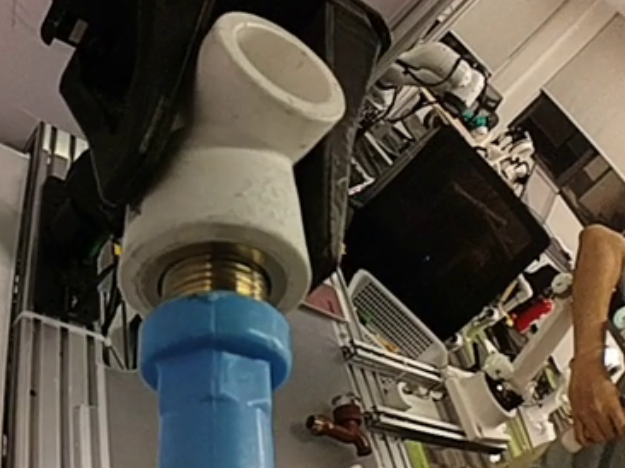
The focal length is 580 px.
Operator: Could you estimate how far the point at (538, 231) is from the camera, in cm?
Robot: 168.7 centimeters.
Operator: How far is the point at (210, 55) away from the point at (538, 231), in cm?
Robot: 173.0 centimeters.
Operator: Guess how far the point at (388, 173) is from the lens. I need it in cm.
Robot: 173.2 centimeters.
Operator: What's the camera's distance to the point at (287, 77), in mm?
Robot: 128 millimeters.
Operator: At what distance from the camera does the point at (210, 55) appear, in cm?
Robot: 11.0 centimeters.
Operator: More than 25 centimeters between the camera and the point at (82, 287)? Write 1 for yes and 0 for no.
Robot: 1
